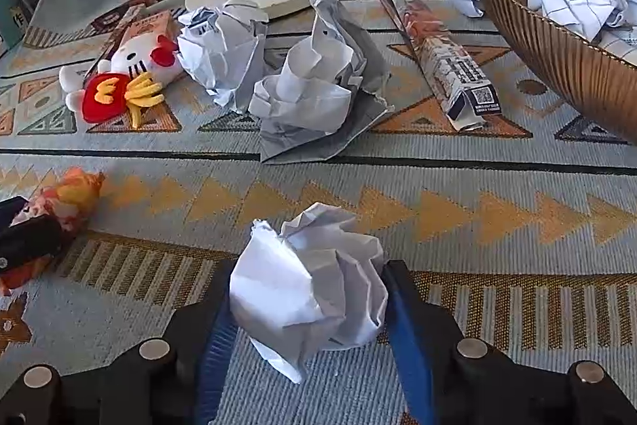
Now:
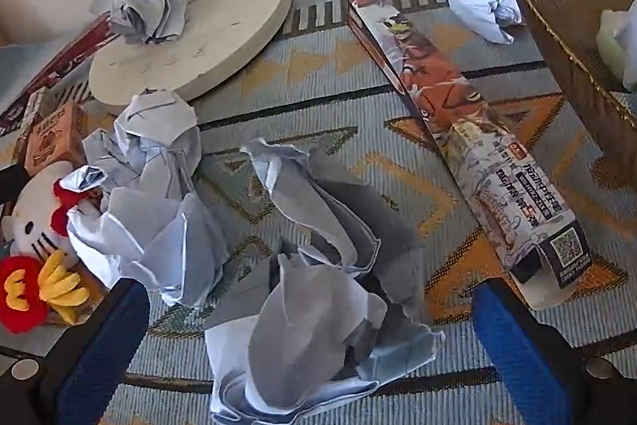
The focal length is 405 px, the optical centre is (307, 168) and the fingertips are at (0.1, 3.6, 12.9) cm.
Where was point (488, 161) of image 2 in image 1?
[442, 54]
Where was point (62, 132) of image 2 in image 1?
[160, 24]
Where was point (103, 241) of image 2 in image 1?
[203, 41]
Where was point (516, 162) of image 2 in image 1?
[460, 57]
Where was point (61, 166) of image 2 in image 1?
[161, 32]
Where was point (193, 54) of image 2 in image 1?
out of view
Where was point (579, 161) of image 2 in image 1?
[510, 77]
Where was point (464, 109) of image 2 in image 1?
[435, 33]
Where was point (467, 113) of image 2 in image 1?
[437, 35]
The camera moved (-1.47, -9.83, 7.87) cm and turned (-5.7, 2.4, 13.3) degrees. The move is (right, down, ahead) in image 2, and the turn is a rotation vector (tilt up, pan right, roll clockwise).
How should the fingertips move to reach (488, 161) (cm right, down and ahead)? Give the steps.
In image 1: (442, 54)
Lens distortion: too large to triangulate
Estimated depth ≈ 13.1 cm
Right of the camera ≈ 6.3 cm
Down from the camera ≈ -0.3 cm
Offset = (right, down, depth) − fingertips = (6.3, -0.3, 13.1) − (0.1, 3.6, 12.9) = (6.2, -3.9, 0.2) cm
Would closing now pinch that exact spot? no
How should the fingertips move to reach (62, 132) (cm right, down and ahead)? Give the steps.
In image 1: (160, 24)
Lens distortion: too large to triangulate
Estimated depth ≈ 22.5 cm
Right of the camera ≈ -15.7 cm
Down from the camera ≈ -2.3 cm
Offset = (right, down, depth) − fingertips = (-15.7, -2.3, 22.5) − (0.1, 3.6, 12.9) = (-15.8, -5.9, 9.6) cm
Would closing now pinch that exact spot? no
